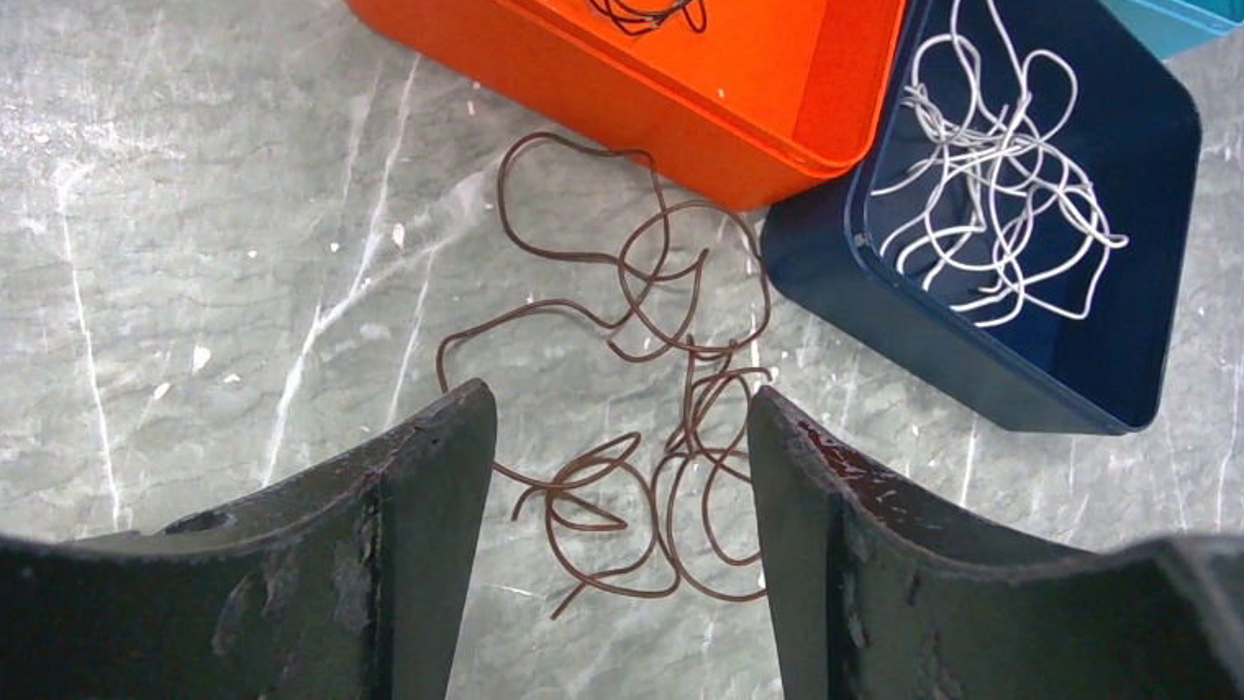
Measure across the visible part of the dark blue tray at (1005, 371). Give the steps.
Physical size ~ 19.3 cm
Opposite edges: (926, 379), (1120, 25)
Apparent size = sqrt((1120 - 926)**2 + (379 - 25)**2) = 404 px
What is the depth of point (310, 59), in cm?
22.5
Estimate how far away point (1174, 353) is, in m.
0.42
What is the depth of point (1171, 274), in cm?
32.8
